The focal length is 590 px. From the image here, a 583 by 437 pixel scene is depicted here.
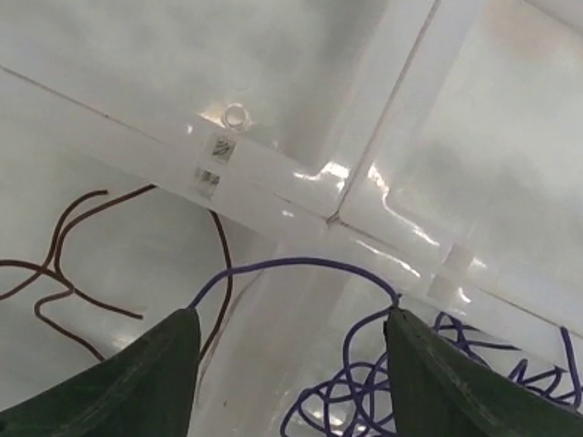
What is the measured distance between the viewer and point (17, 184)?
0.725 feet

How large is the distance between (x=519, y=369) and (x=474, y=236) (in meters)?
0.056

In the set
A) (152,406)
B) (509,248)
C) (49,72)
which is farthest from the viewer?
(509,248)

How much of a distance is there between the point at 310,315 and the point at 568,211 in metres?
0.143

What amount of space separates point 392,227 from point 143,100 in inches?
2.89

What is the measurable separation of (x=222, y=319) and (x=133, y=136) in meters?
0.097

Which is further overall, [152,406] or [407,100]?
[407,100]

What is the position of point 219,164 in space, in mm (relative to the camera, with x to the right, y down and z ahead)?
(-19, -14, 154)

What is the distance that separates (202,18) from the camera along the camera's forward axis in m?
0.224

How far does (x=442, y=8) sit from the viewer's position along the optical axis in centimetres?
15.6

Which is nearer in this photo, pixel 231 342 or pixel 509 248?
pixel 231 342

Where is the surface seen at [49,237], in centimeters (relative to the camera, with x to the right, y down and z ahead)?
(-9.2, 0.8, 22.4)

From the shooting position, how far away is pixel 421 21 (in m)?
0.156

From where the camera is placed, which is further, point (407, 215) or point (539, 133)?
point (539, 133)

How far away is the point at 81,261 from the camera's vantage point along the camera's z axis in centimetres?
22.5

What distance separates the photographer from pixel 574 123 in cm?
24.1

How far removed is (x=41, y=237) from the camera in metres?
0.224

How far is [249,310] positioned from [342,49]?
11.8cm

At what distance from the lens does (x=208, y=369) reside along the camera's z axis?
0.170 meters

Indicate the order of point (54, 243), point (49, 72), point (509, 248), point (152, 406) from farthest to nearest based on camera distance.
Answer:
point (509, 248), point (54, 243), point (49, 72), point (152, 406)

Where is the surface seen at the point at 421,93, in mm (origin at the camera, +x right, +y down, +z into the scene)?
(35, -33, 157)

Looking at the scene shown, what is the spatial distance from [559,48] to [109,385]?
221 mm

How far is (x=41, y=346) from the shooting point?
0.745ft
